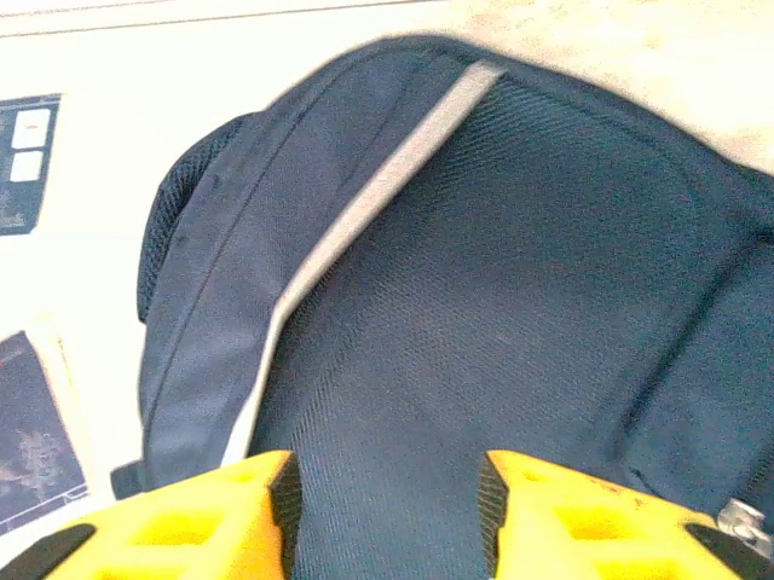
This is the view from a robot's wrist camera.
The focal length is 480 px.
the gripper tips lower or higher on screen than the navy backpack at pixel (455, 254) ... lower
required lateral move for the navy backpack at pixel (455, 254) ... right
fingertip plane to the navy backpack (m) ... 0.14
